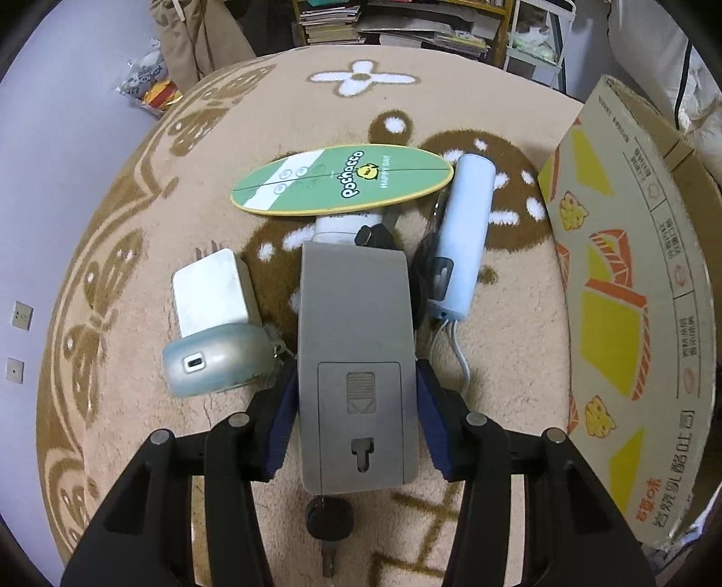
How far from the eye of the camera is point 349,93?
0.219 m

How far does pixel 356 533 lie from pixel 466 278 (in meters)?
0.160

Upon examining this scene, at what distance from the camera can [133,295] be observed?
0.561ft

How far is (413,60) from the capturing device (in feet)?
0.804

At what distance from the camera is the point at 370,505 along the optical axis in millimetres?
125

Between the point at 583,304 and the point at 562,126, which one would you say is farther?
the point at 562,126

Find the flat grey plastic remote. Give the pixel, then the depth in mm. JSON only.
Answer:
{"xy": [357, 343], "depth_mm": 112}

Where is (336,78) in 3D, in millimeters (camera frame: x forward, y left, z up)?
(234, 22, 234)

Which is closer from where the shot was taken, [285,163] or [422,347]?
[422,347]

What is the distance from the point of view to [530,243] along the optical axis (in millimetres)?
164

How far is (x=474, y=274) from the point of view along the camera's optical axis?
141 millimetres

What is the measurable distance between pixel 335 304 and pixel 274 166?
12.4 cm

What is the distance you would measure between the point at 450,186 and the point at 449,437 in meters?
0.152

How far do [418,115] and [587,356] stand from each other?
0.224 m

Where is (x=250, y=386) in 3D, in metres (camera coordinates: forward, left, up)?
(0.148, 0.062, -0.053)

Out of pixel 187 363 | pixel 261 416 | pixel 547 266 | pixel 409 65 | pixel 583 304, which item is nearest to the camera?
pixel 261 416

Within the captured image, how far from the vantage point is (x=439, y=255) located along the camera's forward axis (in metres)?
0.145

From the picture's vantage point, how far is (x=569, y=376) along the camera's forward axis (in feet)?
0.445
